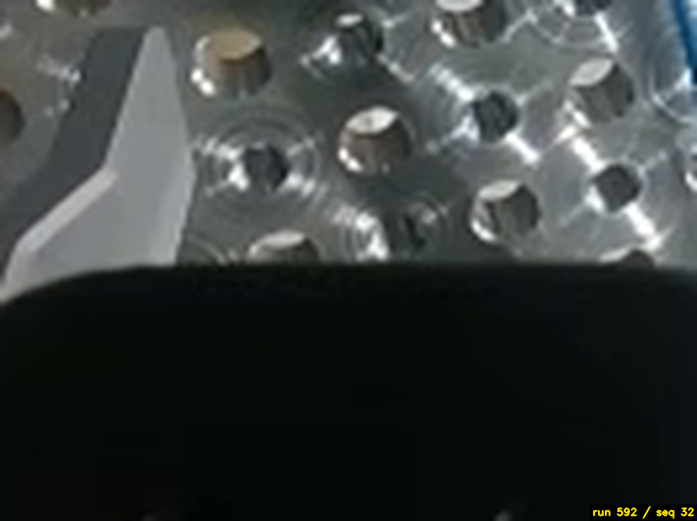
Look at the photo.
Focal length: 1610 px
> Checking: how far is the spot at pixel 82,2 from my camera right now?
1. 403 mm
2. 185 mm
2
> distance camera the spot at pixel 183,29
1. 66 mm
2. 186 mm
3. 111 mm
2
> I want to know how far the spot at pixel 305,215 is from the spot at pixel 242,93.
19 mm.
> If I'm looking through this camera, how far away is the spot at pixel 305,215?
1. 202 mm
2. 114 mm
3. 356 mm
1
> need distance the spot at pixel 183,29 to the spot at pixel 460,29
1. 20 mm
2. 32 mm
2
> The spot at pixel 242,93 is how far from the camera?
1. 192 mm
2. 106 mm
1
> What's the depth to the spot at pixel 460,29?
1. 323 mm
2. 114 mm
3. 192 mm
3
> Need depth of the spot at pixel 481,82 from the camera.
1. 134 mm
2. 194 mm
2
